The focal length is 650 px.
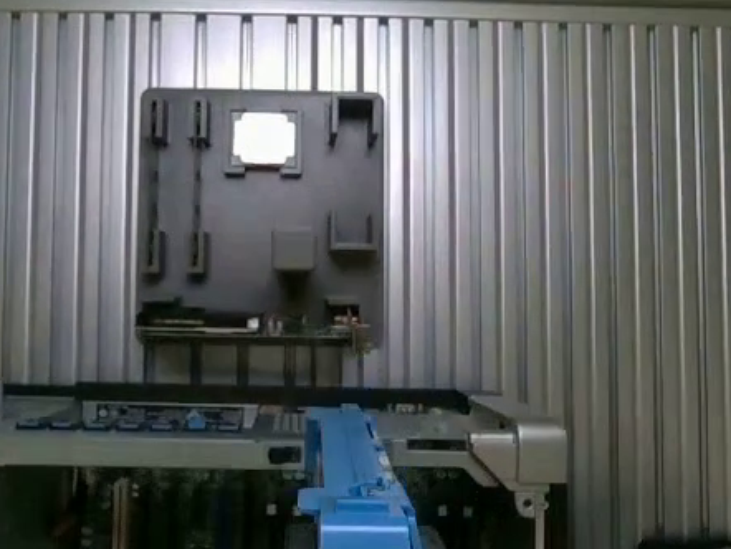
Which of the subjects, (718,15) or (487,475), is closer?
(487,475)

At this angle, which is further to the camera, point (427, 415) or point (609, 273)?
point (609, 273)

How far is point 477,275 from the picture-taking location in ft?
1.872

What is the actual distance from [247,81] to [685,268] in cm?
41.5

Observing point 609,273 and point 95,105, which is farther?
point 609,273

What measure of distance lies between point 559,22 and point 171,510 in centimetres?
53.4

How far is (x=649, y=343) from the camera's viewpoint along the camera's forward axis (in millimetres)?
582

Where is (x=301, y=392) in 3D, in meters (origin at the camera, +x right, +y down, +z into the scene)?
(-0.053, 0.097, 0.530)

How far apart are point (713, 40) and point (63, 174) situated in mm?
587

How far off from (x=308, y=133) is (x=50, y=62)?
0.229 meters

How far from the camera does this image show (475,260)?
57.1cm

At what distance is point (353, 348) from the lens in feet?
1.812

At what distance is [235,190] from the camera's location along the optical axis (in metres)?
0.539

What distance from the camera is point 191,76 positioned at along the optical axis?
21.69 inches

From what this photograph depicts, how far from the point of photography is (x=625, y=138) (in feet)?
1.951

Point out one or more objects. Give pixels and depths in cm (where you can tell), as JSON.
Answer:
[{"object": "small square chip", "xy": [263, 136], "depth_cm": 53.3}, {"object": "grey fixture tray", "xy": [263, 242]}, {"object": "blue carrier bracket", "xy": [361, 541], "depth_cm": 10.5}]

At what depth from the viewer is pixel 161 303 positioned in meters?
0.493

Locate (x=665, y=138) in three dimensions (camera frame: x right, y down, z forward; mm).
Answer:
(264, -120, 600)
